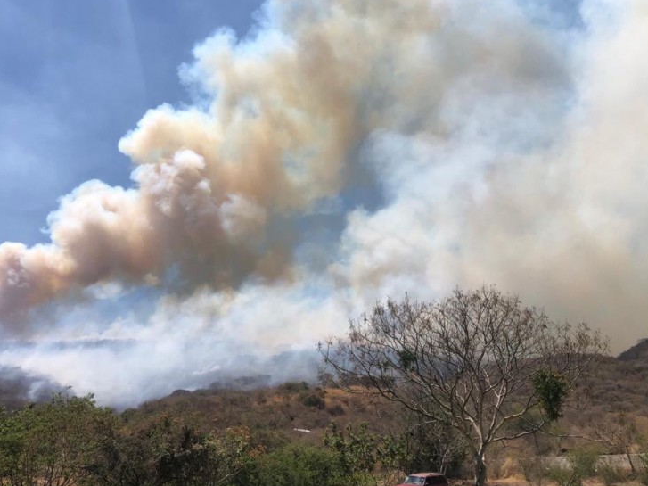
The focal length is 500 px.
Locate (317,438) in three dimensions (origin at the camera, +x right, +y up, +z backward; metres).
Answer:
(-0.64, -19.54, -49.74)

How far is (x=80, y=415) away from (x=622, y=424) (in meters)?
45.4

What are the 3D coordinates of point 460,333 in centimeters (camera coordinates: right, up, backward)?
(670, -446, -2465)

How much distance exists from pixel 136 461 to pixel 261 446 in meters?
7.85

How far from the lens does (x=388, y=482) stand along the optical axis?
23123 millimetres

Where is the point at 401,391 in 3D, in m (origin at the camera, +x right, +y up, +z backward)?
(4.72, -9.06, -30.50)

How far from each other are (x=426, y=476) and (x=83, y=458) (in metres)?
22.8

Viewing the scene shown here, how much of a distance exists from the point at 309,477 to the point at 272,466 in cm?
208

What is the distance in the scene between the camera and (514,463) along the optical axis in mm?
46479

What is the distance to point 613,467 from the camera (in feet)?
123

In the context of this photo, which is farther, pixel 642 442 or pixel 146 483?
pixel 642 442

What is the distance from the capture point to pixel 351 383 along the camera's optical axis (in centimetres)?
2577

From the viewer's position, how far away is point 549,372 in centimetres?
2058

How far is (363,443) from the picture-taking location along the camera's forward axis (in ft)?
75.2

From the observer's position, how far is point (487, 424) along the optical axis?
3887cm

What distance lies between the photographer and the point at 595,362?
2591cm

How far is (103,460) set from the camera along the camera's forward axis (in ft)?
57.3

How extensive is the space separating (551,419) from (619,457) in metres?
26.5

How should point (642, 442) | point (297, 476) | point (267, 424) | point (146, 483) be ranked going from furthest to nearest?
1. point (267, 424)
2. point (642, 442)
3. point (297, 476)
4. point (146, 483)

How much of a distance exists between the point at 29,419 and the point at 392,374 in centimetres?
1622

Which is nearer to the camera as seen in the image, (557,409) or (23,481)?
(23,481)

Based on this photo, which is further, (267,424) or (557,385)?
(267,424)

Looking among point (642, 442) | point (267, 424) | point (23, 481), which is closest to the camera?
point (23, 481)
